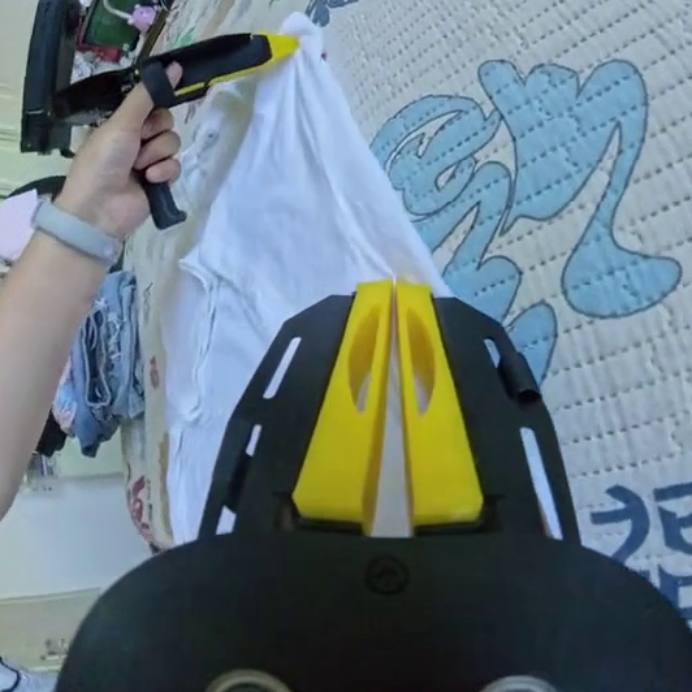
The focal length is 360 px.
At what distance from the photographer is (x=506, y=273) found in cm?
12.9

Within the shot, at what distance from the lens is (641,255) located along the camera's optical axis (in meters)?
0.09

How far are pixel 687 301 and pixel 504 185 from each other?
0.08 m

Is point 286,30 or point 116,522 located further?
point 116,522

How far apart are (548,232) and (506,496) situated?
9.9 cm

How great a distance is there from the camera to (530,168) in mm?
117

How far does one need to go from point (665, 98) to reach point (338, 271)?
173 millimetres

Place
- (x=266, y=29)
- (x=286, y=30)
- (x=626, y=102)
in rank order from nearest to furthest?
1. (x=626, y=102)
2. (x=286, y=30)
3. (x=266, y=29)

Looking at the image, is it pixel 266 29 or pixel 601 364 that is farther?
pixel 266 29

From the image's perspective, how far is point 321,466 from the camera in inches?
2.76

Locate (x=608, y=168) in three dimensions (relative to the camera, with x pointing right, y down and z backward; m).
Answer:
(0.092, -0.060, -0.096)

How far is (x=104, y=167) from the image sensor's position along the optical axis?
0.20 metres

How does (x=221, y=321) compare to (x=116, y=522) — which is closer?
(x=221, y=321)

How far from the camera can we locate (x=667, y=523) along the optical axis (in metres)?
0.09

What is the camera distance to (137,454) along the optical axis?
2.070ft

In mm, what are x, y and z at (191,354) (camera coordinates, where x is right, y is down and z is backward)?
(-163, 12, -372)

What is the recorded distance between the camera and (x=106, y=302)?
0.57 m

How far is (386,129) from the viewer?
169 mm

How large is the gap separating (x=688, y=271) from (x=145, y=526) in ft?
2.58

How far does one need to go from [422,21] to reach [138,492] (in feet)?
2.57

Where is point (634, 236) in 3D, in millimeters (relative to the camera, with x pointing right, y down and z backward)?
(96, -34, -93)

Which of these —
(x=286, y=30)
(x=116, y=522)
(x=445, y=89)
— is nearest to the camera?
(x=445, y=89)
